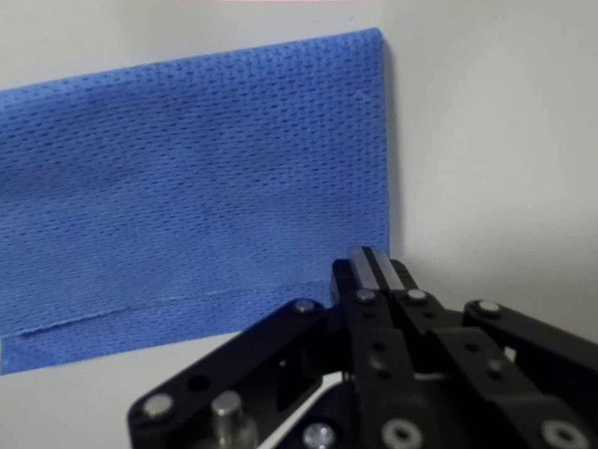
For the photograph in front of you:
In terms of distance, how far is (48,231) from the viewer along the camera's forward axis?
0.631ft

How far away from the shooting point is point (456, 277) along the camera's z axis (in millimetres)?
251

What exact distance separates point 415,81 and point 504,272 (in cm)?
12.6

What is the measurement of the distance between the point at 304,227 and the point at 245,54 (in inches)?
3.09

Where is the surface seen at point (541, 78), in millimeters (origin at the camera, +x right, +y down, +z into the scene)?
(102, -61, 195)

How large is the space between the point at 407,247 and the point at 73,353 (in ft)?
0.585

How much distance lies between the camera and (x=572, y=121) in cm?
20.9

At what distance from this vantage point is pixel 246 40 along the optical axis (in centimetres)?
16.9

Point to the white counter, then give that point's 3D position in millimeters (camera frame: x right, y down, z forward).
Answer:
(525, 156), at (105, -31, 215)

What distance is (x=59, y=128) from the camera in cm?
16.3

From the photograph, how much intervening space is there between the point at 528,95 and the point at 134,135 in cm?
16.4

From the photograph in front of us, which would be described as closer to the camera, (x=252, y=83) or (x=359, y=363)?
(x=359, y=363)

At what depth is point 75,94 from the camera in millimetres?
159

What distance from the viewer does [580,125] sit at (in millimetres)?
211

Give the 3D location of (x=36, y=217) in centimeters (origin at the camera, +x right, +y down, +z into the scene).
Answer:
(-10.9, -0.3, 18.8)

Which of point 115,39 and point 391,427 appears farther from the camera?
point 115,39

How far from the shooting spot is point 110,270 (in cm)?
20.7

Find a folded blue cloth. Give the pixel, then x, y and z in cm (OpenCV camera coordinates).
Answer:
(189, 181), at (-4.5, -1.8, 18.8)

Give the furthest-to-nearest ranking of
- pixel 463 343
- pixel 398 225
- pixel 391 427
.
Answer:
pixel 398 225 → pixel 463 343 → pixel 391 427
